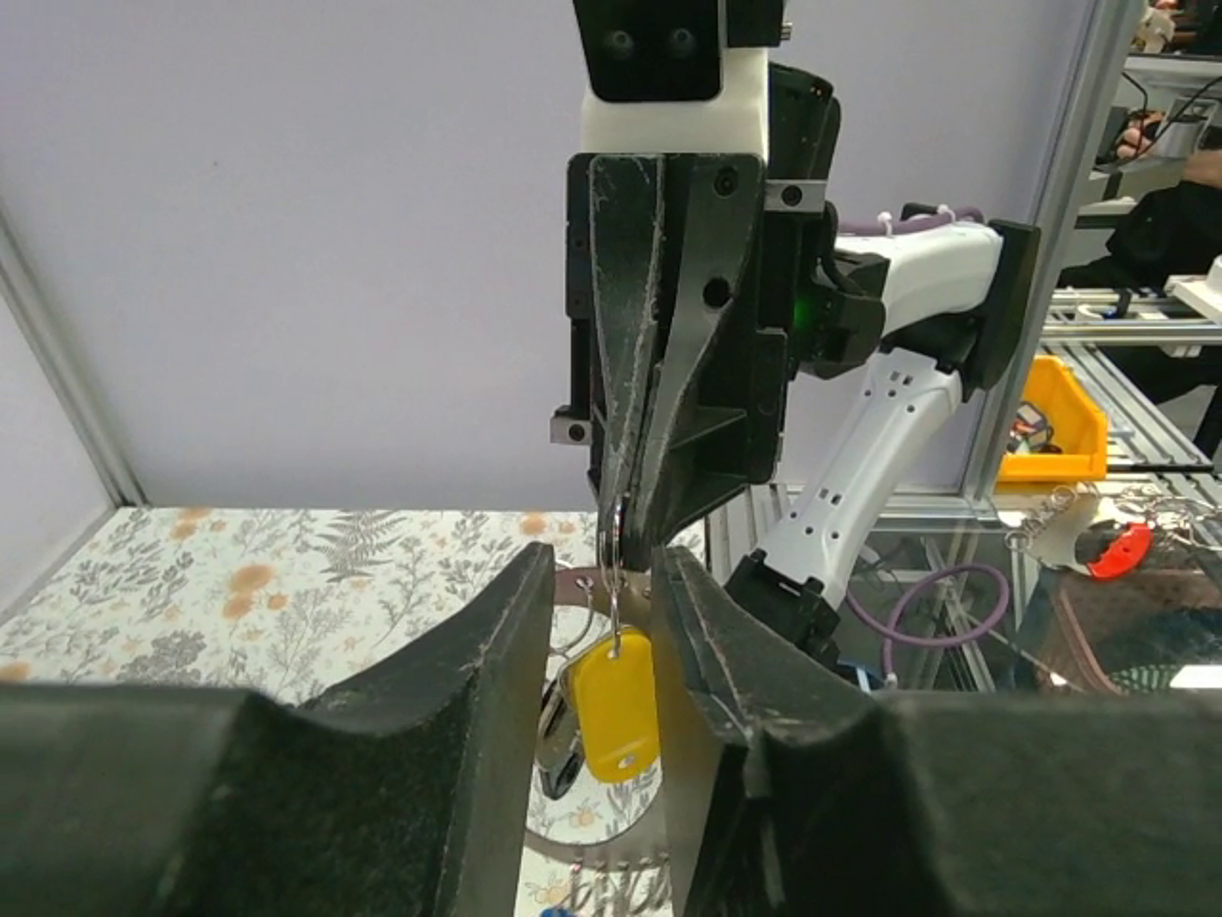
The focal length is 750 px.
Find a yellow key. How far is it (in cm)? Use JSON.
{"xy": [613, 686], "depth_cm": 15.8}
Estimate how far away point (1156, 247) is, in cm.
137.6
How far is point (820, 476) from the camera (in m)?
0.547
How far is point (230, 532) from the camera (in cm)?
84.5
